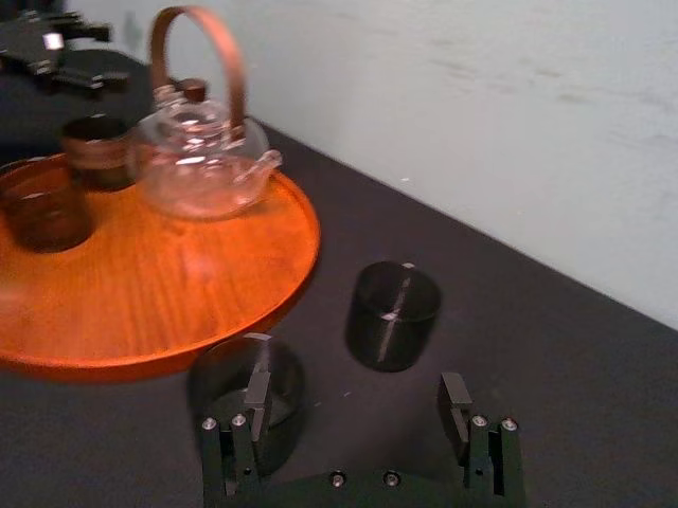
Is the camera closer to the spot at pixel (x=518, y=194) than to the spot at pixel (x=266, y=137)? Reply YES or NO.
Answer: YES
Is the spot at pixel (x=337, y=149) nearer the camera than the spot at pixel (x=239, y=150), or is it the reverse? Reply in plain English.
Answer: Should be the spot at pixel (x=239, y=150).
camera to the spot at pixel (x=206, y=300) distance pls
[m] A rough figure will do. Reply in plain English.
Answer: It's about 0.34m away.
